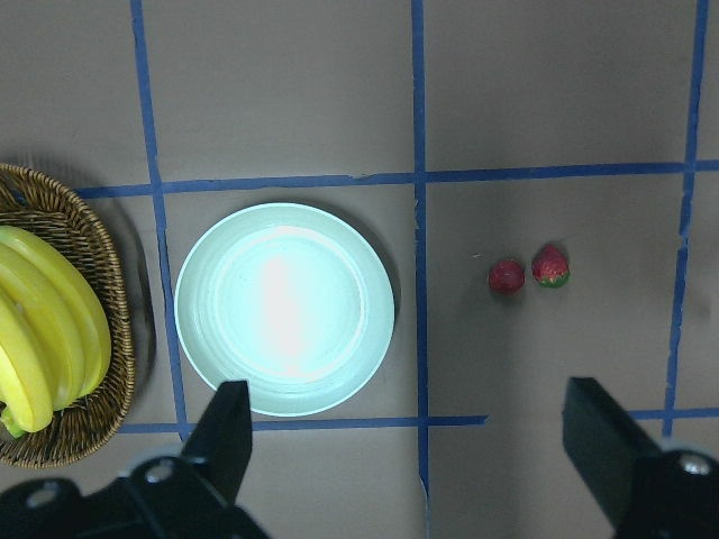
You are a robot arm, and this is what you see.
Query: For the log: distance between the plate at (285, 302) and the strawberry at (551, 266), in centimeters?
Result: 23.9 centimeters.
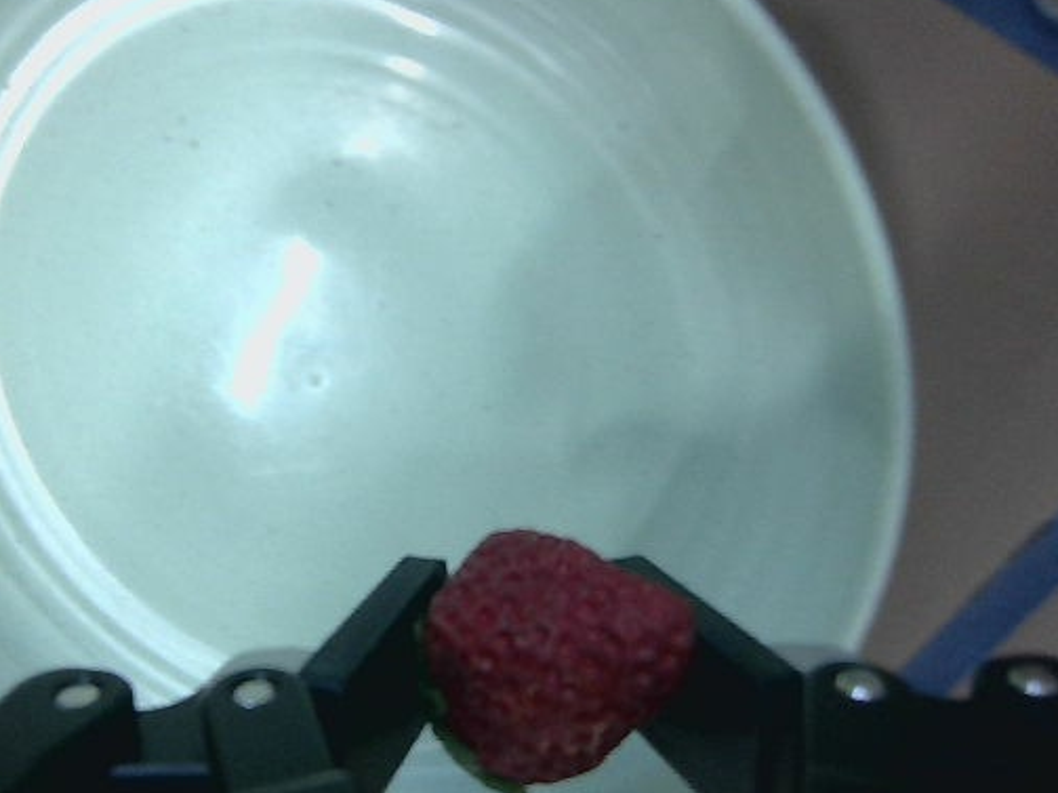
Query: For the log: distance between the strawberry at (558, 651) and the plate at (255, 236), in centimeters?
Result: 9.6 centimeters.
